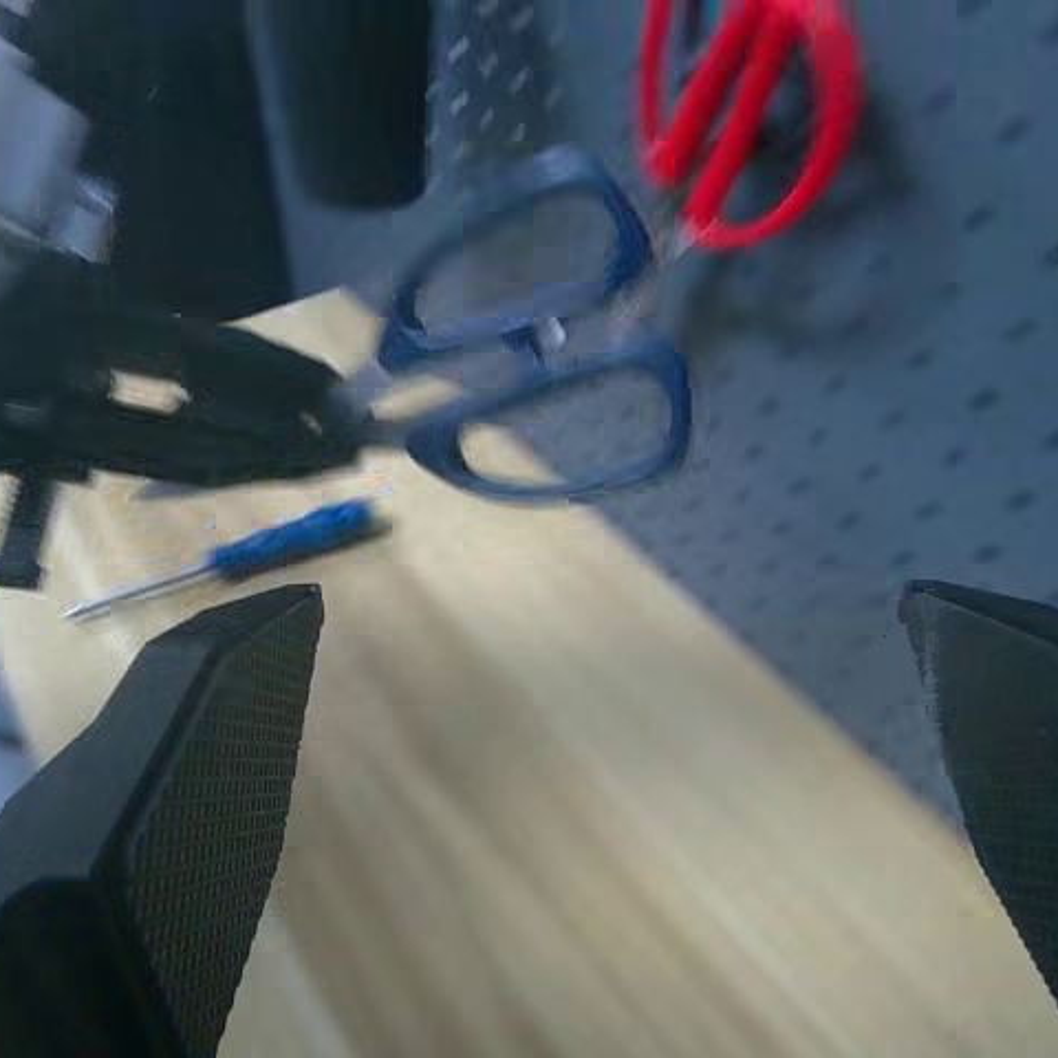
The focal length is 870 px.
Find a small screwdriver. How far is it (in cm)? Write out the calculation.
Position in the image: (336, 527)
Edges: (65, 616), (376, 512)
Size in pixels = sqrt((376 - 65)**2 + (616 - 512)**2) = 328 px
Physical size ~ 15.8 cm
Distance from the camera = focal length * physical size / size in pixels = 870 * 15.8 / 328 = 41.9 cm
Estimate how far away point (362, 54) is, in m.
0.331
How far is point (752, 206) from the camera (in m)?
0.282
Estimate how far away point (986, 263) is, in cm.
23.5
